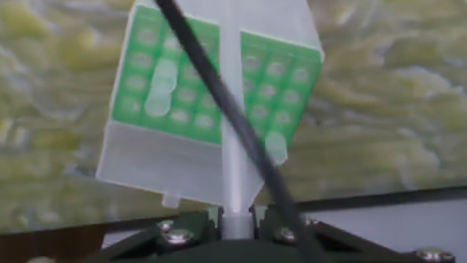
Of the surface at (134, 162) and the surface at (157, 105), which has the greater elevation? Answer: the surface at (157, 105)
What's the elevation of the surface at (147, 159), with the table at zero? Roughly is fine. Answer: around 9 cm
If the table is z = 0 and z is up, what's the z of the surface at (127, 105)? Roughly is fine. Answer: around 14 cm
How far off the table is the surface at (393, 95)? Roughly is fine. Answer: around 0 cm
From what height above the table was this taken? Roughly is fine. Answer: around 46 cm
